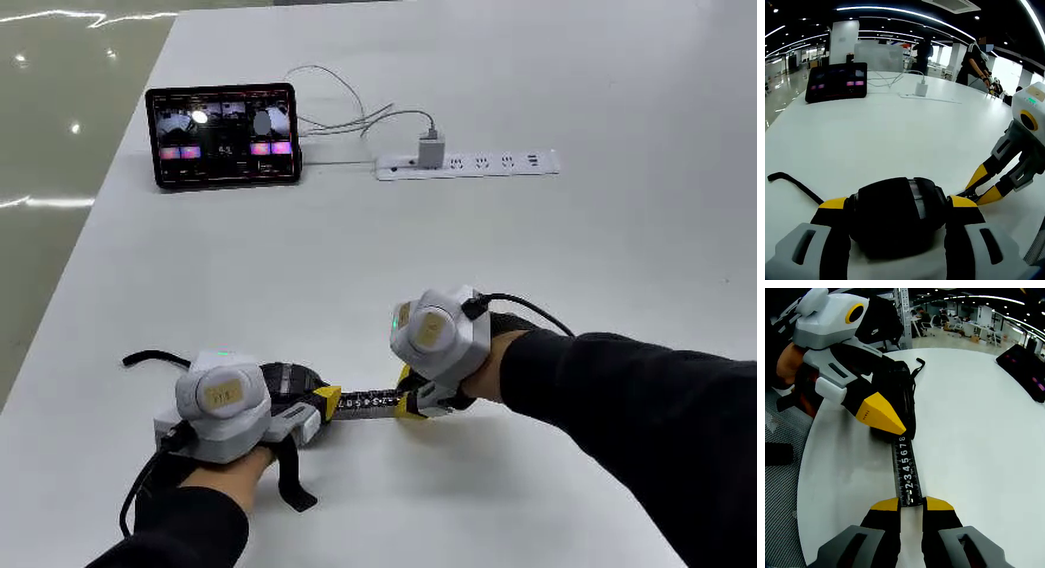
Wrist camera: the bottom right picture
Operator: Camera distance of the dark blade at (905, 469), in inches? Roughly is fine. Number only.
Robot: 5
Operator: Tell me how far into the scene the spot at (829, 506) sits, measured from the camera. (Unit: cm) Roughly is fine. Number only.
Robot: 12
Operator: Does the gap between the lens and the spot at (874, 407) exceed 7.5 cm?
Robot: Yes.
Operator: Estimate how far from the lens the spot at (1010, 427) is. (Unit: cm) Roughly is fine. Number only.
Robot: 16
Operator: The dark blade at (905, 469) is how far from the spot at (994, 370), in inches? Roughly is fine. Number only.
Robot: 15
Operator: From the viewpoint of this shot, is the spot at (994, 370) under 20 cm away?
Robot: No.
